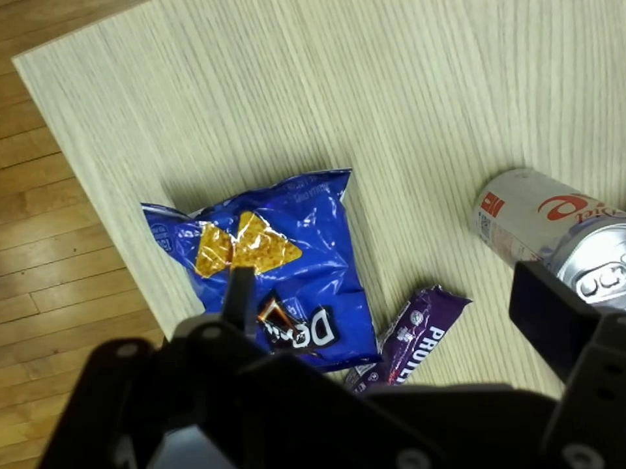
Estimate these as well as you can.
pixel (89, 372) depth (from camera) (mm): 100
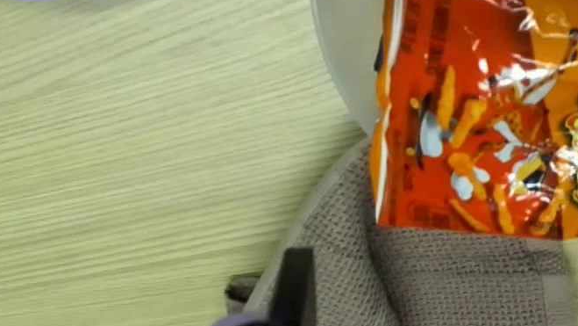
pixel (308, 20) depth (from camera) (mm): 330
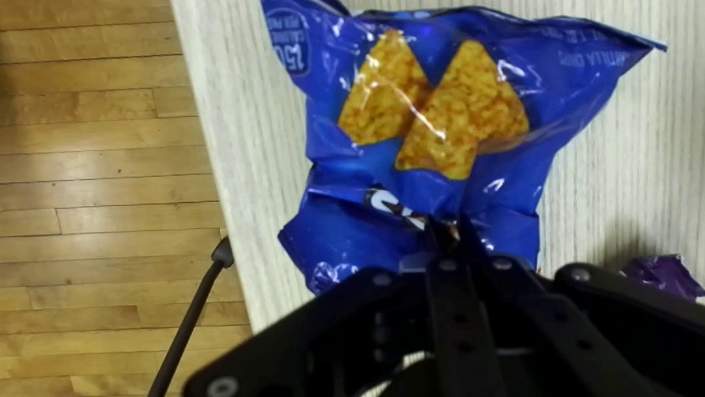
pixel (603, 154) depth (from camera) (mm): 209
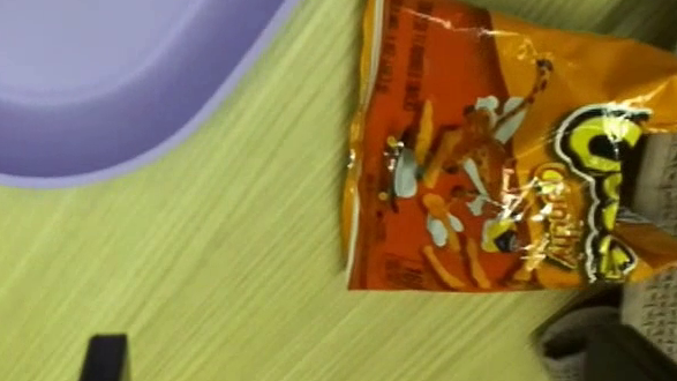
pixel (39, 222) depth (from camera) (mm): 302
